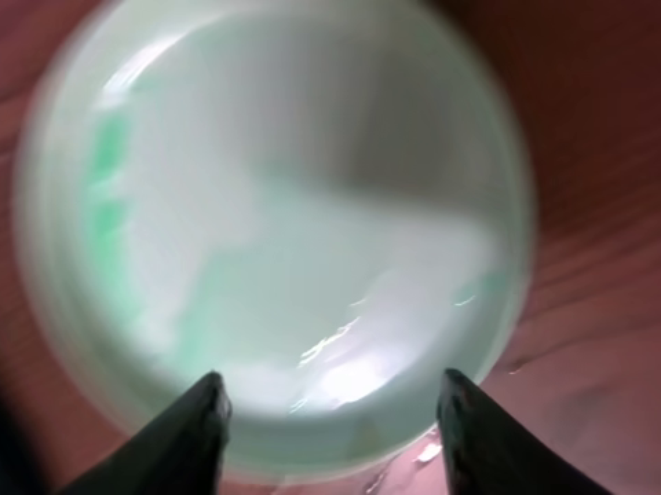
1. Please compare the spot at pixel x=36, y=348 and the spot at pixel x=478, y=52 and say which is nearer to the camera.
The nearer one is the spot at pixel x=478, y=52.
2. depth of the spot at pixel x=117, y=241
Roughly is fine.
Somewhere near 19 centimetres.
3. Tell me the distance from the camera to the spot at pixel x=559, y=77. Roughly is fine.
About 14 centimetres.
